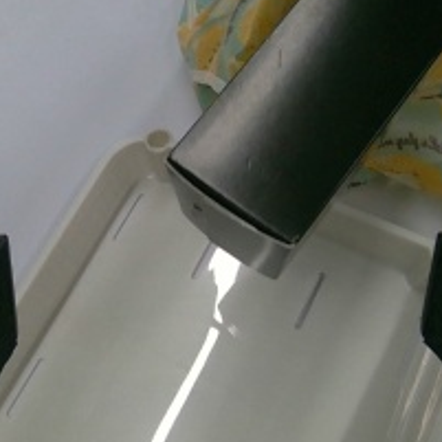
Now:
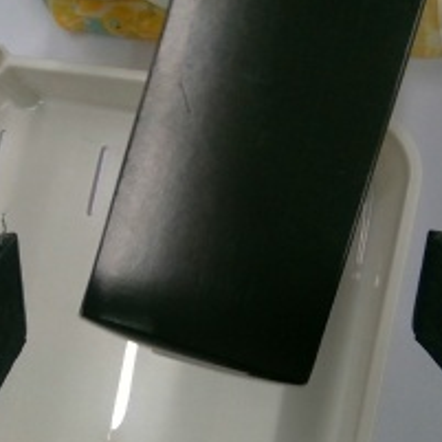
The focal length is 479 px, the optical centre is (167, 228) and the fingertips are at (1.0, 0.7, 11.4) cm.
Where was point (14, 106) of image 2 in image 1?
[156, 179]
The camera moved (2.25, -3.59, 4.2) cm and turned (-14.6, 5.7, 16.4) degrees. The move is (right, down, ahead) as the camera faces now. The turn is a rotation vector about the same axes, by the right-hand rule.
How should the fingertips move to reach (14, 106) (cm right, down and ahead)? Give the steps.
Same point in image 1: (156, 179)
Lens distortion: small
With the camera's turn undone = (156, 179) rotated by (14.6, -5.7, -16.4) degrees = (74, 63)
Parallax in x = 74 - 14 = 60 px
Pixels from centre = 74 - 167 = -93 px
Depth = (focal length * move right - pixels from centre * move ahead) / parallax = (479 * 2.25 - (-93) * 4.2) / 60 = (1077.75 - (-390.6)) / 60 = 1468.35 / 60 = 24.5 cm
Right of the camera = (x - centre x) * depth / focal length = (14 - 167) * 24.5 / 479 = -7.8 cm
Down from the camera = (y - centre y) * depth / focal length = (106 - 228) * 24.5 / 479 = -6.2 cm
From the fingertips = (right, down, depth) - fingertips = (-7.8, -6.2, 24.5) - (1.0, 0.7, 11.4) = (-8.8, -6.9, 13.1) cm
Between the fingers? no
